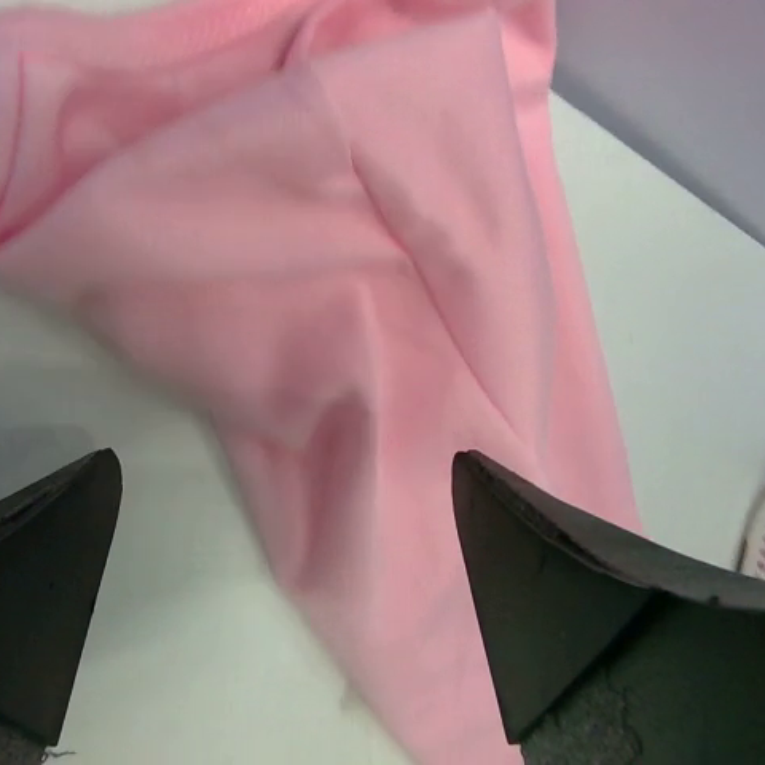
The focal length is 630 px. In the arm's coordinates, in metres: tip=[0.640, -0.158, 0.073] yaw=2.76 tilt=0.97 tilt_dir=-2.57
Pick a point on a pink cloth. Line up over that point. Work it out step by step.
Pink cloth: pixel (298, 200)
Where the gripper would land: (200, 433)
Error right in the image ≈ 0.017 m
Error up in the image ≈ 0.064 m
Image right, in the arm's axes = (cos(yaw), sin(yaw)) = (cos(2.76), sin(2.76)) = (-0.928, 0.372)
Image up, in the arm's axes = (-sin(yaw), cos(yaw)) = (-0.372, -0.928)
Move = error right × image right + error up × image up = 0.017 × (-0.928, 0.372) + 0.064 × (-0.372, -0.928) = (-0.040, -0.053) m
Target = tip + move = (0.640, -0.158) + (-0.040, -0.053) = (0.600, -0.211) m
Length of the move = √((-0.040)² + (-0.053)²) = 0.066 m
Already lined up (within 0.02 m)? 0.066 ≥ 0.02, so no
